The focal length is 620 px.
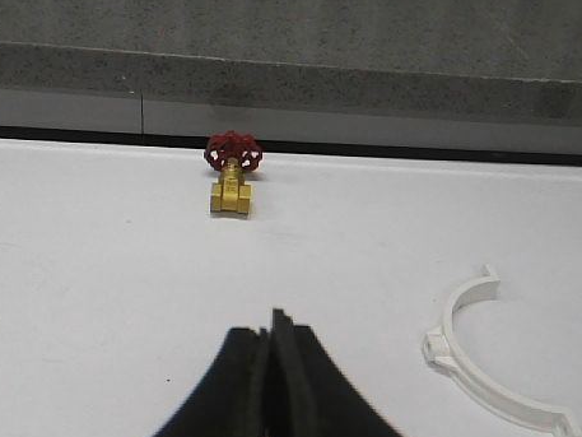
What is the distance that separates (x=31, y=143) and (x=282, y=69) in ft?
0.808

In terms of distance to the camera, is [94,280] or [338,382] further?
[94,280]

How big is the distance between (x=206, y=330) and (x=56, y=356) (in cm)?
10.0

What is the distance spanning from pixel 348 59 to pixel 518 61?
0.552 feet

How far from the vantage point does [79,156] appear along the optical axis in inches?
22.74

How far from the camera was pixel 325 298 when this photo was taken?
474mm

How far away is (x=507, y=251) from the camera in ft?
1.784

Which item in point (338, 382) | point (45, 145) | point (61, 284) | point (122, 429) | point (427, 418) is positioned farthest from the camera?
point (45, 145)

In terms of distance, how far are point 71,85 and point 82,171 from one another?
77 mm

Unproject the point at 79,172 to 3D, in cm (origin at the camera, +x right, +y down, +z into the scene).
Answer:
(-19.1, -4.1, 55.8)

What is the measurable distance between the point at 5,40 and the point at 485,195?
17.96 inches

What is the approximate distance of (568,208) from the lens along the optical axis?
60.5 cm

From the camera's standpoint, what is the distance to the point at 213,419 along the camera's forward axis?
0.272 feet

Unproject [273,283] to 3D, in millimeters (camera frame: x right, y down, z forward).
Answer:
(-14, 50, 479)

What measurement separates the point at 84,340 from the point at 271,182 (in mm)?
238

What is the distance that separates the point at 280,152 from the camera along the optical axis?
62.9cm

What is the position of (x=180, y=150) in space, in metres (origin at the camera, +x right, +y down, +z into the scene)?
(-0.108, -0.066, 0.605)

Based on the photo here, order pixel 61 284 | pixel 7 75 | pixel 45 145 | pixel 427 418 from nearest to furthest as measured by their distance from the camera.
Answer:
pixel 427 418 < pixel 61 284 < pixel 7 75 < pixel 45 145

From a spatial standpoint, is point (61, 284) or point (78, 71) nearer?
point (61, 284)

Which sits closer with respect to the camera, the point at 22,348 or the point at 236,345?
the point at 236,345

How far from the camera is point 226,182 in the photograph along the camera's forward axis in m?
0.534

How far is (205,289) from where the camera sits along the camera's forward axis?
0.465m

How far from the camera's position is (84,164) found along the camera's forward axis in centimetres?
56.8
